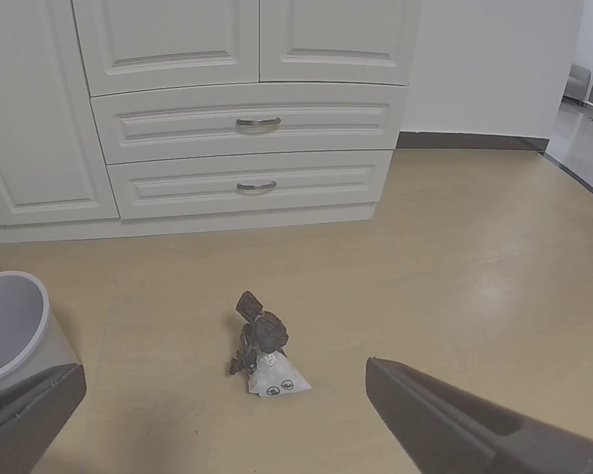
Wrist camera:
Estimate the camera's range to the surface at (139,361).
57 centimetres

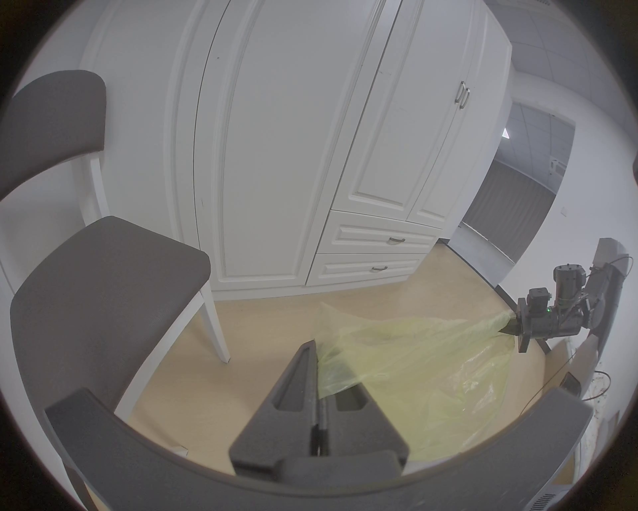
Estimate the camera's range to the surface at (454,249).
219 centimetres

